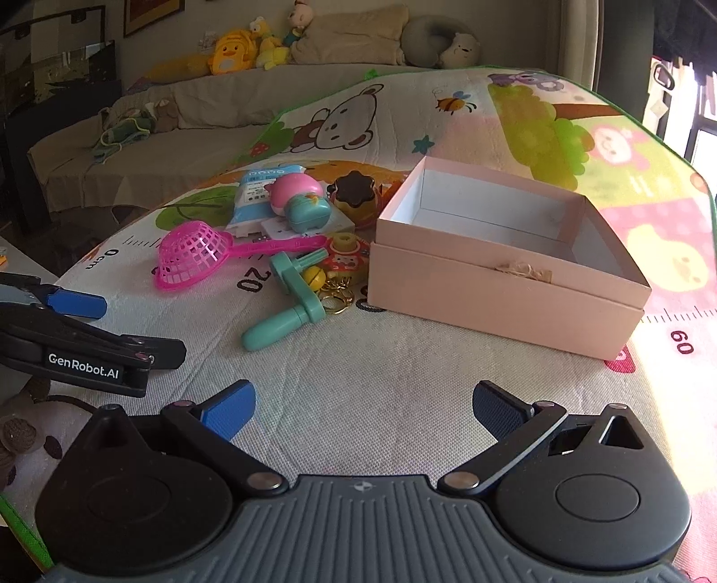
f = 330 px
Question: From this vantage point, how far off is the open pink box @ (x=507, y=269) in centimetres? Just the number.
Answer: 19.1

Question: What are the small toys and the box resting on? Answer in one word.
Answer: Mat

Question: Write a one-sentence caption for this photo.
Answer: A robot gripper faces a pile of small colourful items and an open pink box on a patterned mat, with a sofa behind.

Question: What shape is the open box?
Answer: Rectangular

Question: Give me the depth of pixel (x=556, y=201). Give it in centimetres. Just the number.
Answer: 32.5

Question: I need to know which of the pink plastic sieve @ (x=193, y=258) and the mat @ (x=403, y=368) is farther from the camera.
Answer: pink plastic sieve

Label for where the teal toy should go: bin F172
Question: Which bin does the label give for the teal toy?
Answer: Bin F172

